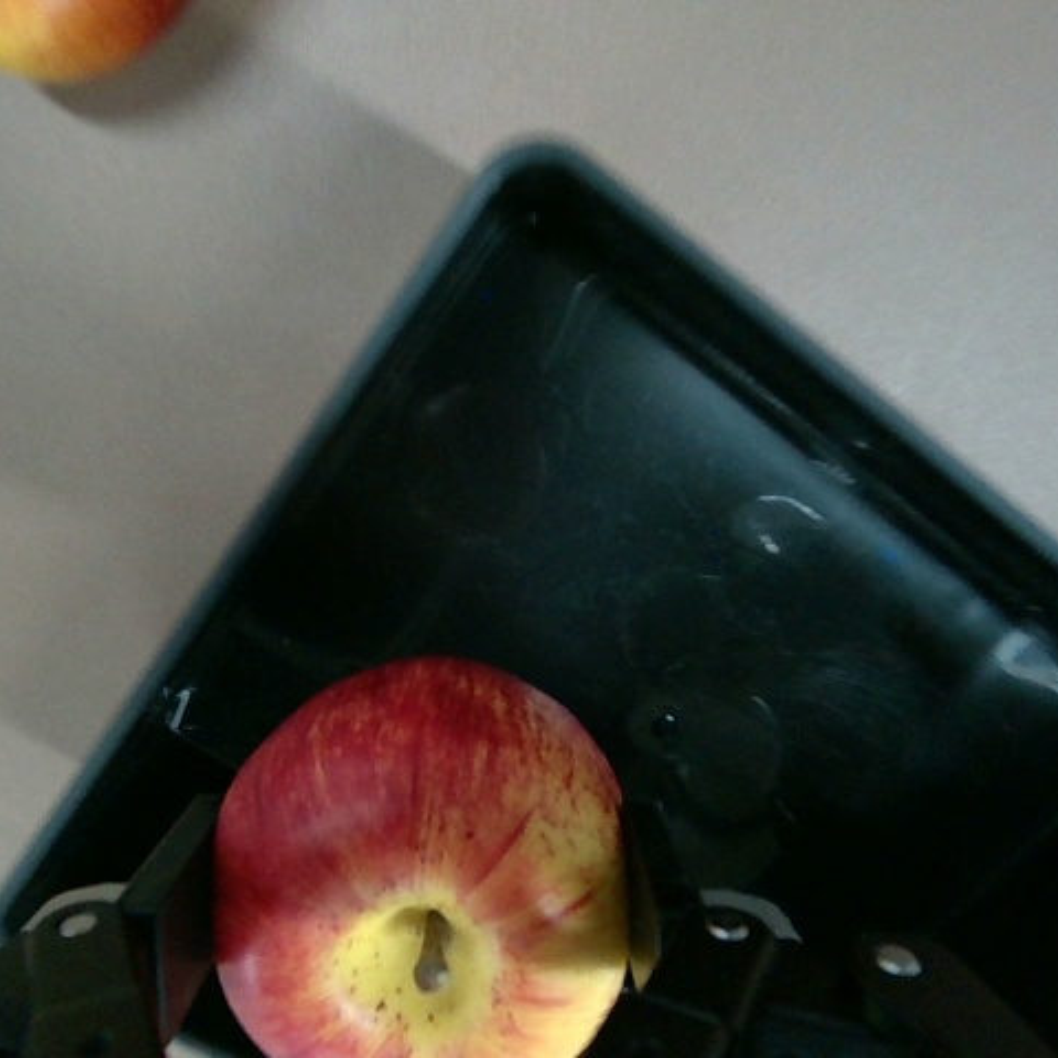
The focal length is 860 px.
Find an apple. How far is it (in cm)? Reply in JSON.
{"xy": [424, 851], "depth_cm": 12.6}
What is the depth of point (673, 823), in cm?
32.2
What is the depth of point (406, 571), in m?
0.29
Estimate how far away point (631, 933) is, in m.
0.14
